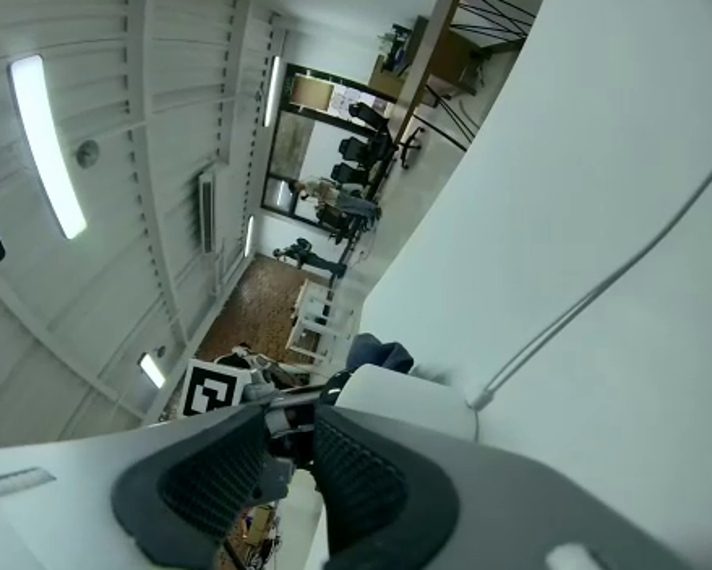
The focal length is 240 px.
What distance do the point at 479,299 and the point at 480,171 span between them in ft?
0.58

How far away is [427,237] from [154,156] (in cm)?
301.1

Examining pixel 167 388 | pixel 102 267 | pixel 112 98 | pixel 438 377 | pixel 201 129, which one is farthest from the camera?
pixel 167 388

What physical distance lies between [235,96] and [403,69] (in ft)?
7.51

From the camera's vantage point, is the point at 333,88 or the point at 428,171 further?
the point at 333,88

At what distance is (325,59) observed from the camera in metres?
3.36

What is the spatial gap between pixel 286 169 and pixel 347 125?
1.46 meters

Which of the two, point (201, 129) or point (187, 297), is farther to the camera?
point (187, 297)

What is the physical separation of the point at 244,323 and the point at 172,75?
4089mm

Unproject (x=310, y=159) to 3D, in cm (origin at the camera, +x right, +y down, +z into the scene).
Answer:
(-79.7, -243.7, 445.0)

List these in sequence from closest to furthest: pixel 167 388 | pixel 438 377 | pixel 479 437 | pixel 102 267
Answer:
pixel 479 437
pixel 438 377
pixel 102 267
pixel 167 388

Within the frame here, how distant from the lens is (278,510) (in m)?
2.69

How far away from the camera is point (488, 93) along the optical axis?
167.8cm

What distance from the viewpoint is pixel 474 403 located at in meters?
0.17

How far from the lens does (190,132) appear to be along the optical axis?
2.36 meters

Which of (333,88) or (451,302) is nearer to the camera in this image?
(451,302)

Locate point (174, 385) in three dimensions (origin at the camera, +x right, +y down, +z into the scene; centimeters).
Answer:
(-326.0, 191.0, 353.5)

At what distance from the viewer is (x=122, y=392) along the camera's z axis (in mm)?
2399

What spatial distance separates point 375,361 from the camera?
23.5cm

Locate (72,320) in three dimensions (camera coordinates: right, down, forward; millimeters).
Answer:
(-2652, 349, 1358)

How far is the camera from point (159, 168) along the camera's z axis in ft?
6.80

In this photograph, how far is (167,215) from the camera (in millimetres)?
2546

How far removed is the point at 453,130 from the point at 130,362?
506.3 centimetres
